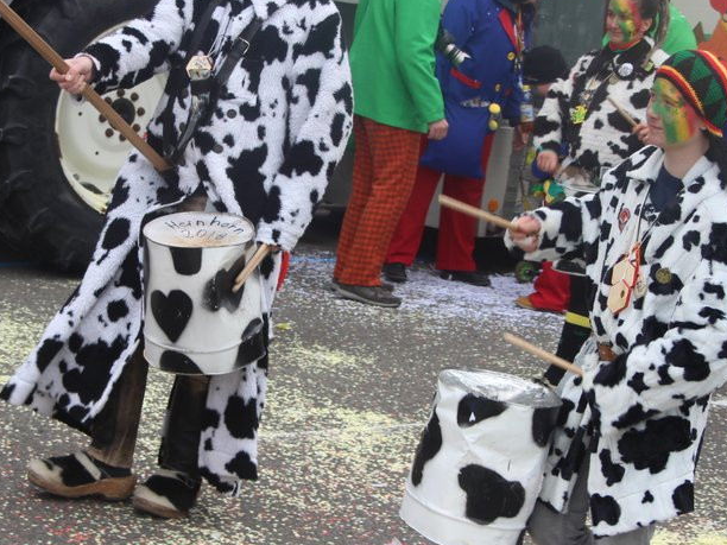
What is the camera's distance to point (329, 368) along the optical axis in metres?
5.95

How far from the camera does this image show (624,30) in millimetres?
6125

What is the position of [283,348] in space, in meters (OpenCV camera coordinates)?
(-0.32, 0.31, 6.18)

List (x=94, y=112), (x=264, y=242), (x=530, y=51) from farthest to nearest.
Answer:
(x=530, y=51), (x=94, y=112), (x=264, y=242)

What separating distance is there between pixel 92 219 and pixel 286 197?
278 cm

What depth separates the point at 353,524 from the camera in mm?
4402

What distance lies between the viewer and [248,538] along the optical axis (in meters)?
4.23

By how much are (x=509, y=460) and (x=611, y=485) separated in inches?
8.7

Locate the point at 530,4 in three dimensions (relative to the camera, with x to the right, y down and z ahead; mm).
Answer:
(824, -1325, 7561)

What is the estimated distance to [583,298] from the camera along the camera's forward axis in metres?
5.20

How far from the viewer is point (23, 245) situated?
22.0ft

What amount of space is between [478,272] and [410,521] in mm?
4857

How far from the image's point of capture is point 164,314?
13.0 ft

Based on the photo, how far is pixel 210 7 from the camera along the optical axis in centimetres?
433

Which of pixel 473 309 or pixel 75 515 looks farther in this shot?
pixel 473 309

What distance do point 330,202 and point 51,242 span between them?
2207mm

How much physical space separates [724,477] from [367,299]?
2.30 metres

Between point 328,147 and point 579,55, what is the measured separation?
4832 mm

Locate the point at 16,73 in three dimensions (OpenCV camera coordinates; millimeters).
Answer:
(-1491, -856, 6559)

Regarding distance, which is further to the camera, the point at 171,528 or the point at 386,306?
the point at 386,306

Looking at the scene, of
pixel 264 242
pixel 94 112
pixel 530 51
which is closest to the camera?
pixel 264 242

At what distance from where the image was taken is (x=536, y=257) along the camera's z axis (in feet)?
11.7

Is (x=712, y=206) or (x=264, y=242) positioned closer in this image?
(x=712, y=206)
